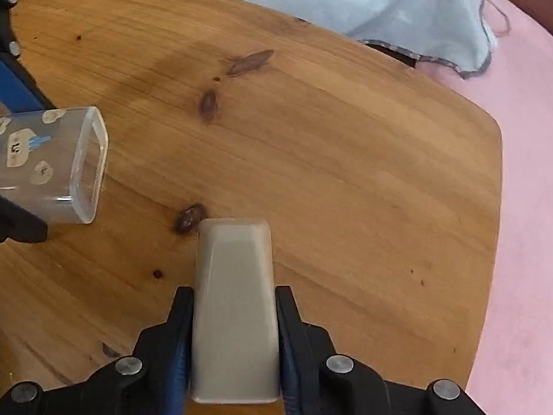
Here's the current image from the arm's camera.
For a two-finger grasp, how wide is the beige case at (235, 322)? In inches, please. 0.9
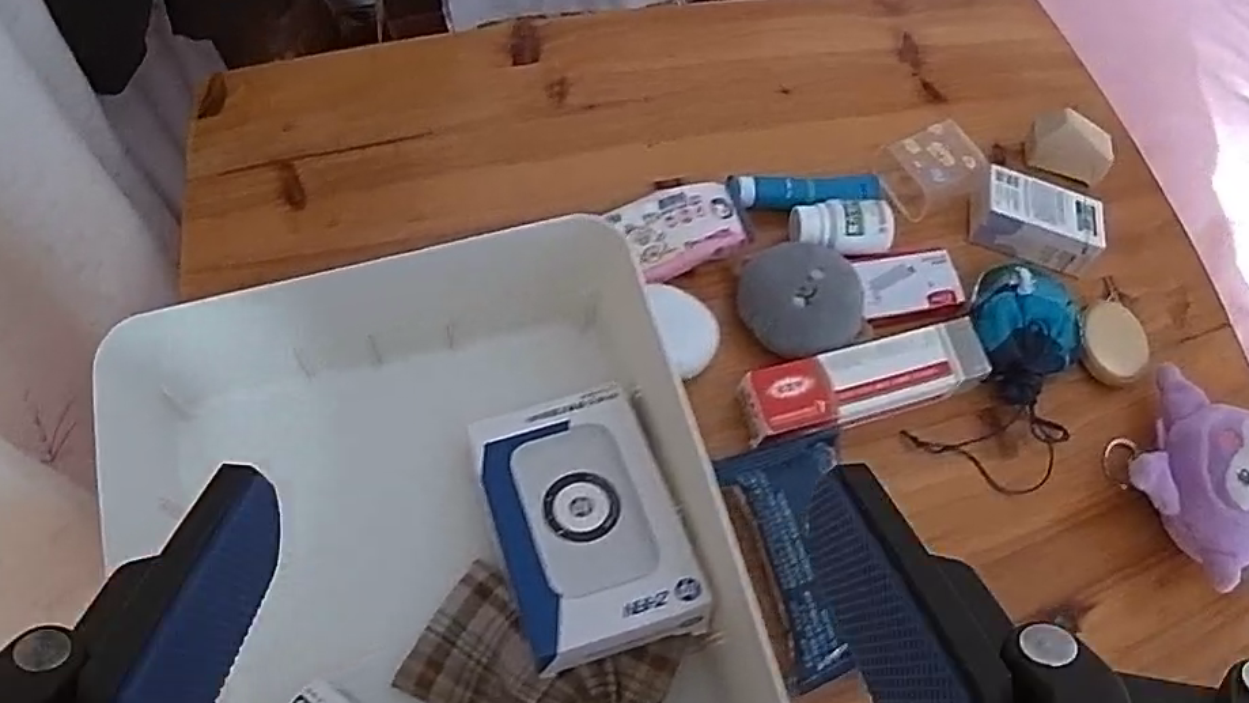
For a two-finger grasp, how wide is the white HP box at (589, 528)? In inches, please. 3.1
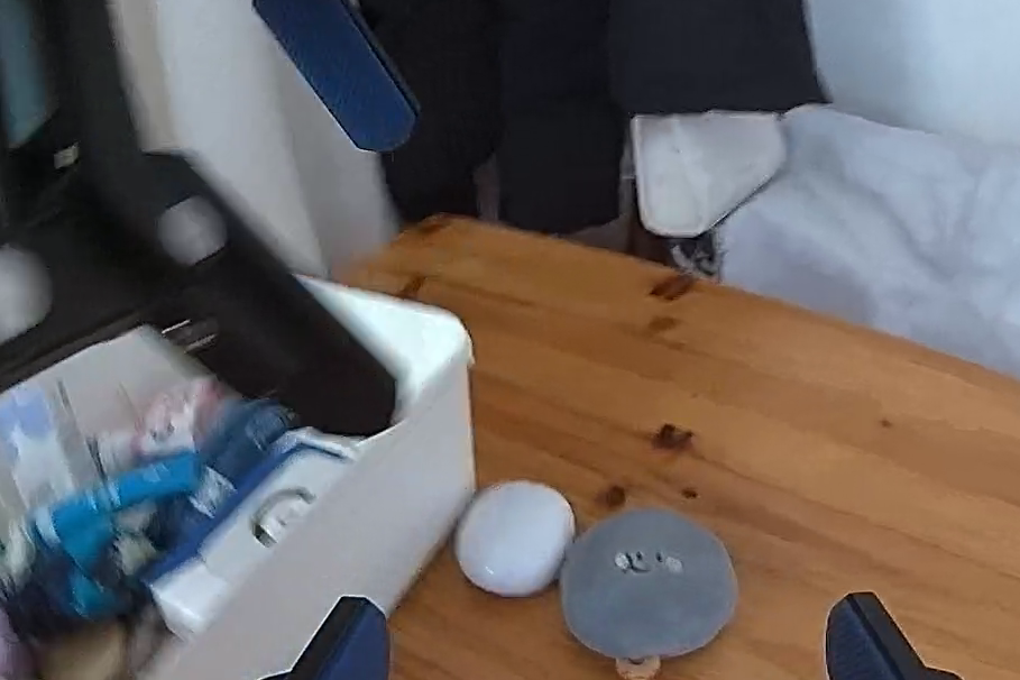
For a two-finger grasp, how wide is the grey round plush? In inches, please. 2.6
